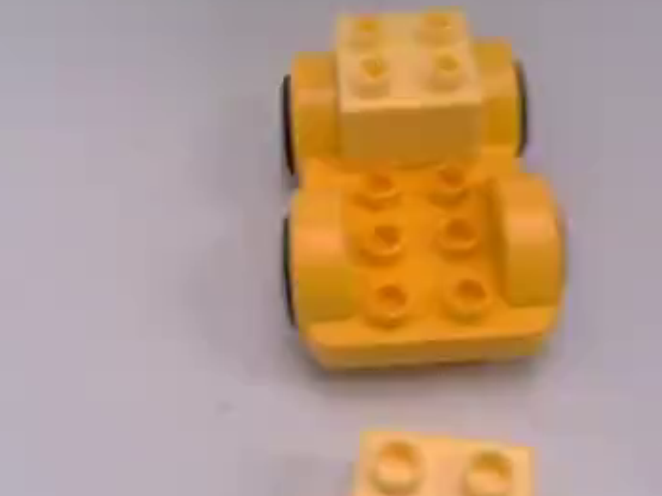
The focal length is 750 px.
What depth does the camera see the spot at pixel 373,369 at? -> 0.169 metres, roughly.
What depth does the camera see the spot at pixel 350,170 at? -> 0.177 metres, roughly.
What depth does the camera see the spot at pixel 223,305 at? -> 0.183 metres, roughly.
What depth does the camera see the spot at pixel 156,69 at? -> 0.240 metres, roughly.
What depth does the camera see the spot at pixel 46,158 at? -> 0.219 metres, roughly.
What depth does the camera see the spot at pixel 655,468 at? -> 0.150 metres, roughly.
